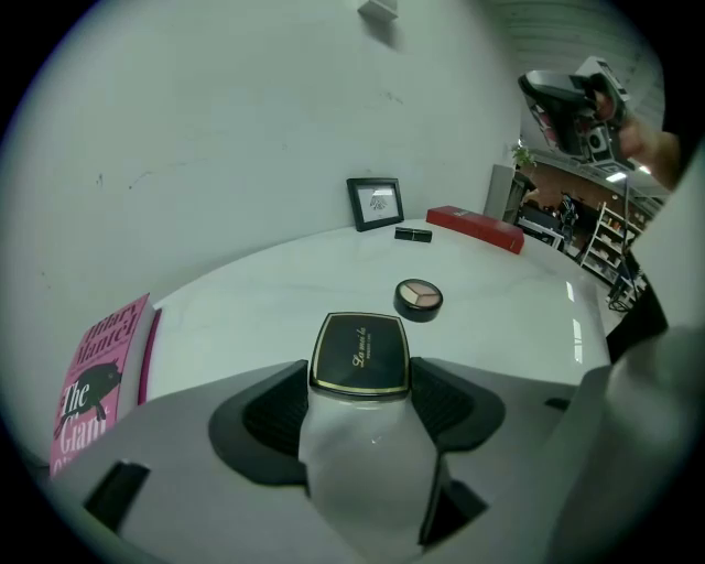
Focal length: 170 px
Query: How far away from the viewer does the surface at (x=274, y=184) sit?
Result: 251 millimetres
Query: the depth at the surface at (x=311, y=423)?
Result: 86 millimetres
Query: Distance, the surface at (x=386, y=300) to the surface at (x=354, y=295)?
Result: 36 millimetres
Query: depth from camera for the surface at (x=354, y=295)
Result: 187 millimetres
Query: What depth does the camera see the surface at (x=394, y=234) at?
Result: 351 millimetres
